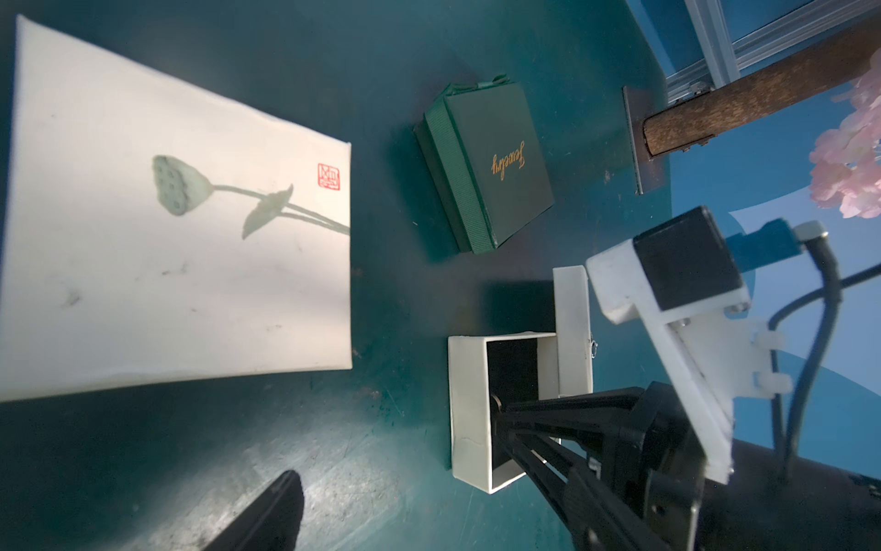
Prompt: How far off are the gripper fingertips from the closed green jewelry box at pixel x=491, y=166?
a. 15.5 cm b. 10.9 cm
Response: a. 15.5 cm

